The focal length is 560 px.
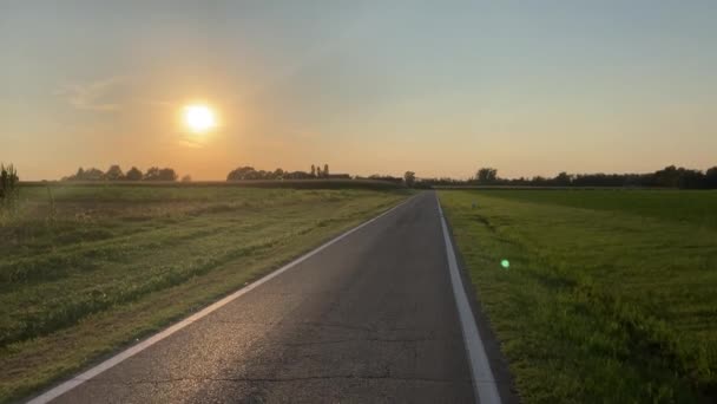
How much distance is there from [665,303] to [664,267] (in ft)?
13.6

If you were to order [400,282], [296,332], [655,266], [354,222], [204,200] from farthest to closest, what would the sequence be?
1. [204,200]
2. [354,222]
3. [655,266]
4. [400,282]
5. [296,332]

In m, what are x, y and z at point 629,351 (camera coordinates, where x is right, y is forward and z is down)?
(3.15, 6.57, 1.74)

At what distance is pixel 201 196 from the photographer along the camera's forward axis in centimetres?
6100

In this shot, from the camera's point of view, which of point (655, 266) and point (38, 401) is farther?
point (655, 266)

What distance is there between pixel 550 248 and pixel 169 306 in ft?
43.2

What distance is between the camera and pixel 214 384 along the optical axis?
525 centimetres

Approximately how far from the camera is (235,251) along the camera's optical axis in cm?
1625

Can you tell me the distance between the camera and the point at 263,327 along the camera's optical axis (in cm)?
741

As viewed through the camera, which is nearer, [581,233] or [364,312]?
[364,312]

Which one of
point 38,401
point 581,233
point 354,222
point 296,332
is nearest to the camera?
point 38,401

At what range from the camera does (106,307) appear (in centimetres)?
923

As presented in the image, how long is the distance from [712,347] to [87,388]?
695 cm

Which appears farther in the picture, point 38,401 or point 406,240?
point 406,240

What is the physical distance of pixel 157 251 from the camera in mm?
16344

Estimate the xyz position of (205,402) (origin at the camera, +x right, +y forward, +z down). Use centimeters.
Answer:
(-130, 480, 170)

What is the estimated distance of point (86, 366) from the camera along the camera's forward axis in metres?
5.87

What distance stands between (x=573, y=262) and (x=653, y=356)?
28.2ft

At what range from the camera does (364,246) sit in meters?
17.6

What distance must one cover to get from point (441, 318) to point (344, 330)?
1.51 m

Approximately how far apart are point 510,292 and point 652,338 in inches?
117

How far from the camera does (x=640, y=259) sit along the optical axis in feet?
49.0

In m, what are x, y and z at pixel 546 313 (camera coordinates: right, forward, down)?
(2.76, 8.27, 1.63)
